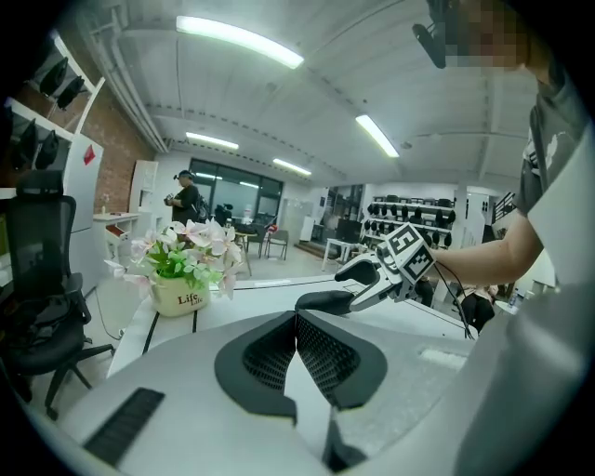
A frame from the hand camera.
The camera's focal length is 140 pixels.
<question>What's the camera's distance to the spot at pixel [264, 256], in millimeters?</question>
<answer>3515 mm</answer>
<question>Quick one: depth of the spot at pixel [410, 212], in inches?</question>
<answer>102 in</answer>
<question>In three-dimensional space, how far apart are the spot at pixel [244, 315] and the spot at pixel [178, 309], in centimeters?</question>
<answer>14 cm</answer>
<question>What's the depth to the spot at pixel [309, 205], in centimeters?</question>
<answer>555 cm</answer>
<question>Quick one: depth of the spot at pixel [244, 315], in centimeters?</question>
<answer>28 cm</answer>
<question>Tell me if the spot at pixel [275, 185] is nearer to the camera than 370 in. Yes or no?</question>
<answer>Yes</answer>
